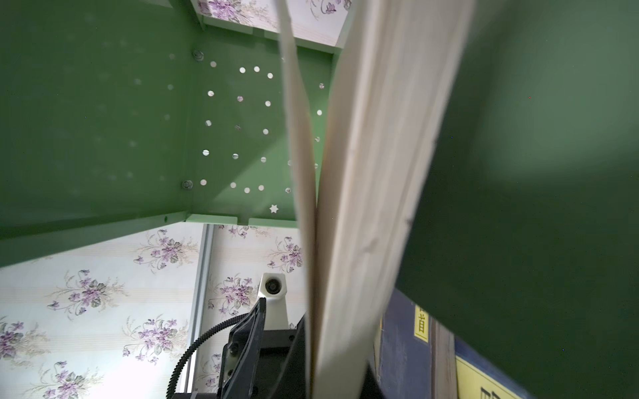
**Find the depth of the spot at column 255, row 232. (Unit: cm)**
That's 76.7 centimeters.

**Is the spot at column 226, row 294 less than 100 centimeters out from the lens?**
Yes.

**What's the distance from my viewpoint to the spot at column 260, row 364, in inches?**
9.2 inches.

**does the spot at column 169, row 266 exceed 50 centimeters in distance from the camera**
Yes.

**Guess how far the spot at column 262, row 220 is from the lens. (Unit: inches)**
Looks like 10.0 inches.

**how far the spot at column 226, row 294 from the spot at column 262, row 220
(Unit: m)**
Looks like 0.583 meters.

